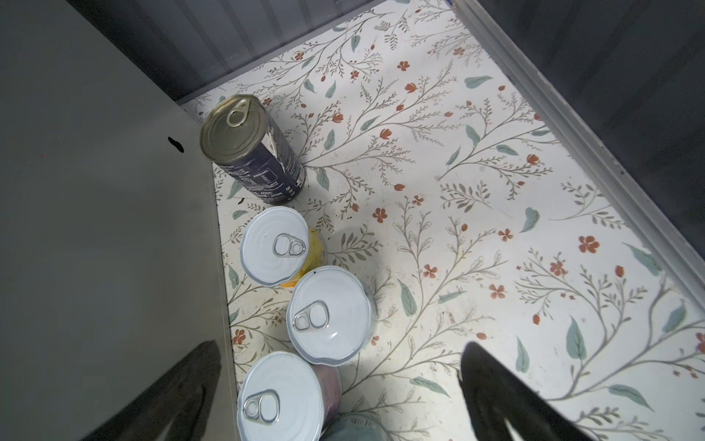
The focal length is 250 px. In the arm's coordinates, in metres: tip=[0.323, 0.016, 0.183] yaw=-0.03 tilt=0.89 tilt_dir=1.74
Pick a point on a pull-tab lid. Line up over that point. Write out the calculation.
Pull-tab lid: at (275, 237)
Going straight down, the gripper lands at: (378, 337)
Gap right in the image ≈ -0.091 m
Gap up in the image ≈ 0.086 m
Image right, in the arm's axes = (cos(yaw), sin(yaw)) = (cos(-0.03), sin(-0.03)) = (1.000, -0.030)
Image up, in the arm's axes = (-sin(yaw), cos(yaw)) = (0.030, 1.000)
Move = gap right · image right + gap up · image up = -0.091 · (1.000, -0.030) + 0.086 · (0.030, 1.000) = (-0.088, 0.089) m
Goal = tip + move = (0.323, 0.016) + (-0.088, 0.089) = (0.235, 0.105) m
Distance to move = √((-0.088)² + 0.089²) = 0.125 m
Already lined up (within 0.02 m)? 0.125 ≥ 0.02, so no
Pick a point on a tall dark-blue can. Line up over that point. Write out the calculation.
Tall dark-blue can: at (243, 141)
Going straight down, the gripper lands at: (378, 337)
Gap right in the image ≈ -0.108 m
Gap up in the image ≈ 0.162 m
Image right, in the arm's axes = (cos(yaw), sin(yaw)) = (cos(-0.03), sin(-0.03)) = (1.000, -0.030)
Image up, in the arm's axes = (-sin(yaw), cos(yaw)) = (0.030, 1.000)
Move = gap right · image right + gap up · image up = -0.108 · (1.000, -0.030) + 0.162 · (0.030, 1.000) = (-0.103, 0.165) m
Goal = tip + move = (0.323, 0.016) + (-0.103, 0.165) = (0.220, 0.181) m
Distance to move = √((-0.103)² + 0.165²) = 0.195 m
Already lined up (within 0.02 m)? 0.195 ≥ 0.02, so no
